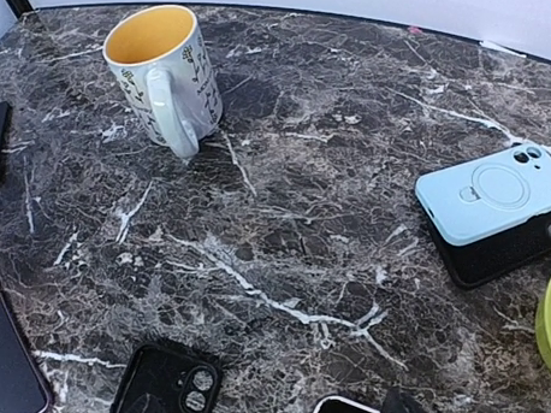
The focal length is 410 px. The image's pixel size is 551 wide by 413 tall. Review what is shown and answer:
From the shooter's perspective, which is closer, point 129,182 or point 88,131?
point 129,182

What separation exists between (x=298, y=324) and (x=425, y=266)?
0.11 meters

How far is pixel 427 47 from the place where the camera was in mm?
449

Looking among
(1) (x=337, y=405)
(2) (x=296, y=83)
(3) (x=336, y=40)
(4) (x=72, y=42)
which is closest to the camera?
(1) (x=337, y=405)

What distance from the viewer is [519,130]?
0.38m

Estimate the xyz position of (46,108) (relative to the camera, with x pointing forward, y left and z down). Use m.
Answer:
(0.475, 0.301, -0.128)

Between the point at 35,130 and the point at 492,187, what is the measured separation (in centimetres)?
51.8

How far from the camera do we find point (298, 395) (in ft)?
0.94

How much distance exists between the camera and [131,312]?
0.33 m

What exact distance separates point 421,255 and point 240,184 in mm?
174

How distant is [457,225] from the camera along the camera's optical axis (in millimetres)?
310

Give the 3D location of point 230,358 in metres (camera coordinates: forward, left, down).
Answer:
(0.304, 0.035, 0.117)

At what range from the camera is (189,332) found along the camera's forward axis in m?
0.32

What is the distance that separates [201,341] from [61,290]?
14.8 cm

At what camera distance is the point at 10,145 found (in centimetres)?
45.3

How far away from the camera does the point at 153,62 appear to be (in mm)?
306

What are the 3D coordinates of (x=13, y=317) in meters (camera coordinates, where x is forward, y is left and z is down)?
(0.337, 0.255, 0.108)

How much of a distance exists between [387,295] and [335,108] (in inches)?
7.86

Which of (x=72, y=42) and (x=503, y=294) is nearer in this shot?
(x=503, y=294)

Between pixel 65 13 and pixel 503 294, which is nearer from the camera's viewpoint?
pixel 503 294

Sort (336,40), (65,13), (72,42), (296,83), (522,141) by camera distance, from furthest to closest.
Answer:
1. (65,13)
2. (72,42)
3. (336,40)
4. (296,83)
5. (522,141)

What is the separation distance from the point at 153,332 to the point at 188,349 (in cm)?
3.4

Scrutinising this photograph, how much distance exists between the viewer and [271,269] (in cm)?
33.7
